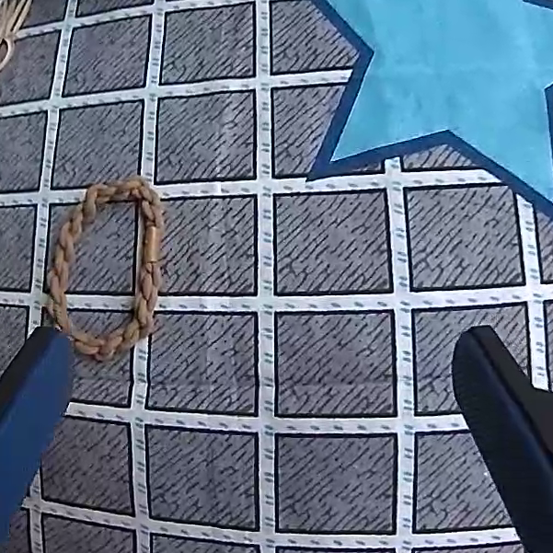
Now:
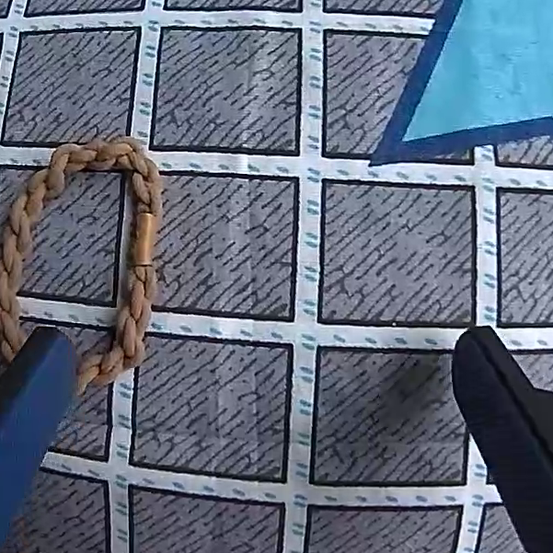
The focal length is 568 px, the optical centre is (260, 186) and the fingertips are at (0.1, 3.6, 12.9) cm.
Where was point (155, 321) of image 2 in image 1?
[161, 302]
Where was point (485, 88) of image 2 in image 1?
[393, 115]
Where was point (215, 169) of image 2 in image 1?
[199, 194]
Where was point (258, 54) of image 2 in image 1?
[225, 111]
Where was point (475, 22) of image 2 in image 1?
[384, 66]
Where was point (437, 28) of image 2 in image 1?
[354, 75]
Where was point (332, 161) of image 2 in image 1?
[280, 181]
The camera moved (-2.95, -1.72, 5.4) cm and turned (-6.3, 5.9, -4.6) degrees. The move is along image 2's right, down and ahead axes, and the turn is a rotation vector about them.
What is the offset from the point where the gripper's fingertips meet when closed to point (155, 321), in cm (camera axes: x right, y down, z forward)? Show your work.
Same point in image 1: (161, 302)
Lens distortion: small
Corrected for the turn = (161, 302) rotated by (6.3, -5.9, 4.6) degrees = (95, 229)
Parallax in y = 229 - 321 = -92 px
Pixels from centre = 229 - 186 = 43 px
Depth = (focal length * move down - pixels from centre * move ahead) / parallax = (568 * (-1.72) - 43 * 5.4) / (-92) = (-976.96 - 232.2) / (-92) = -1209.16 / (-92) = 13.1 cm
Right of the camera = (x - centre x) * depth / focal length = (155 - 260) * 13.1 / 568 = -2.4 cm
Down from the camera = (y - centre y) * depth / focal length = (321 - 186) * 13.1 / 568 = 3.1 cm
From the fingertips = (right, down, depth) - fingertips = (-2.4, 3.1, 13.1) - (0.1, 3.6, 12.9) = (-2.5, -0.5, 0.2) cm
Is that point where the fingertips would close? maybe
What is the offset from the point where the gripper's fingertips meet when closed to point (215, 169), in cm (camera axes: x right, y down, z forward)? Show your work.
Same point in image 1: (199, 194)
Lens distortion: small
Corrected for the turn = (199, 194) rotated by (6.3, -5.9, 4.6) degrees = (141, 124)
Parallax in x = 141 - 215 = -74 px
Pixels from centre = 141 - 260 = -119 px
Depth = (focal length * move right - pixels from centre * move ahead) / parallax = (568 * (-2.95) - (-119) * 5.4) / (-74) = (-1675.6 - (-642.6)) / (-74) = -1033 / (-74) = 14.0 cm
Right of the camera = (x - centre x) * depth / focal length = (215 - 260) * 14.0 / 568 = -1.1 cm
Down from the camera = (y - centre y) * depth / focal length = (169 - 186) * 14.0 / 568 = -0.4 cm
From the fingertips = (right, down, depth) - fingertips = (-1.1, -0.4, 14.0) - (0.1, 3.6, 12.9) = (-1.2, -4.0, 1.1) cm
Is that point where the fingertips would close? no
